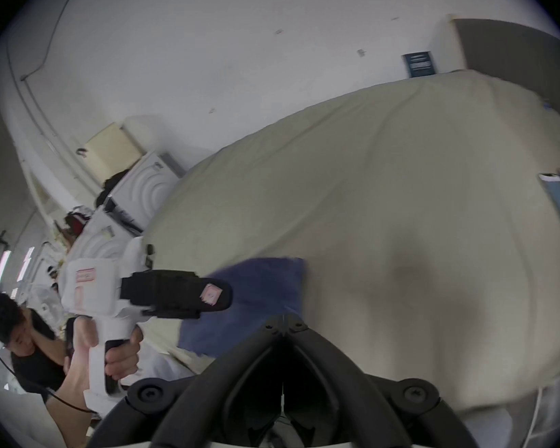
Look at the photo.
Out of the spot at (198, 370) and the spot at (166, 304), closest to the camera is the spot at (166, 304).
